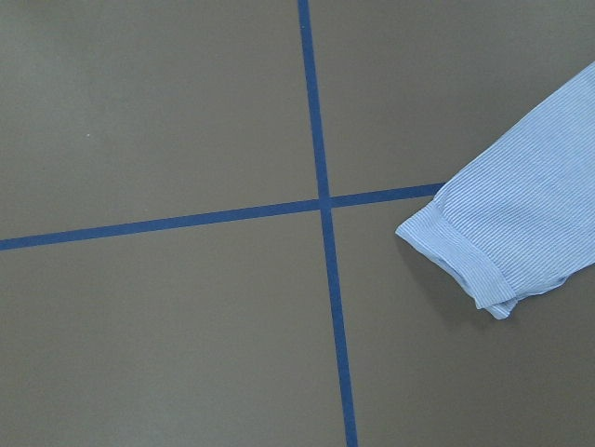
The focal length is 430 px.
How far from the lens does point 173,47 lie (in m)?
0.411

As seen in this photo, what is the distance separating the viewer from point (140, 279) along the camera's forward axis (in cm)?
40.4

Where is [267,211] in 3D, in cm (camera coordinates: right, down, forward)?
(-2.8, -1.3, 39.6)

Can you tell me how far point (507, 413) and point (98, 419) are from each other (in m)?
0.367

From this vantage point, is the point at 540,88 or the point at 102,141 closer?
the point at 540,88

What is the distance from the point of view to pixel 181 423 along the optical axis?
39.5cm

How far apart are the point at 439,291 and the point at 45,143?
396mm

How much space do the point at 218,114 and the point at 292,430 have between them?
0.296 m

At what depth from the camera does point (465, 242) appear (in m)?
0.369

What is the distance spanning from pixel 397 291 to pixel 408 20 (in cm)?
24.3

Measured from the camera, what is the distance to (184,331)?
0.398 metres

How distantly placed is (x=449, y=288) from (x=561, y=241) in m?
0.102

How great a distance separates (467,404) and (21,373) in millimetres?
411

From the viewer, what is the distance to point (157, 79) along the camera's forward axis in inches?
16.19

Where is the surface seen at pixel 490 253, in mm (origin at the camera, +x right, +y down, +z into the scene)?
(163, 23, 367)

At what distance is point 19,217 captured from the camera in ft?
1.373

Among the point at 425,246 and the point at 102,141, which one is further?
the point at 102,141

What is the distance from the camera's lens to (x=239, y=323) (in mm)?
394

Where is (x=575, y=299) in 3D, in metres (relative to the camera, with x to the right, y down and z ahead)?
(0.238, 0.063, 0.369)

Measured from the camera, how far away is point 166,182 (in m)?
0.406
